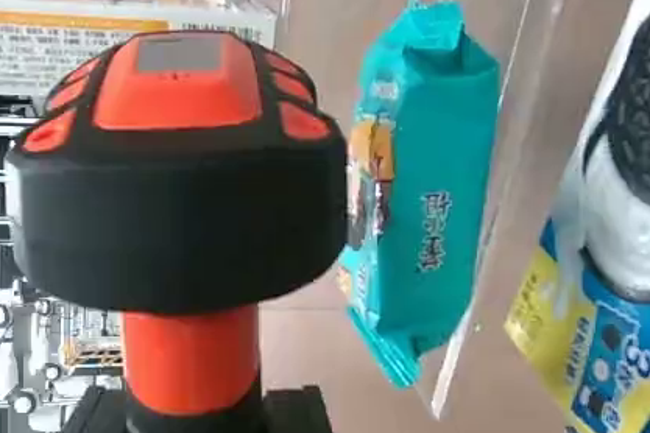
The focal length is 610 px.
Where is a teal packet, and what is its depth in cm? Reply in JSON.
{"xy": [420, 189], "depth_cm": 18.7}
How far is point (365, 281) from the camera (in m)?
0.205
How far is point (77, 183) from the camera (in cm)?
8.3
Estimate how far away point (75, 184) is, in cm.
8.3
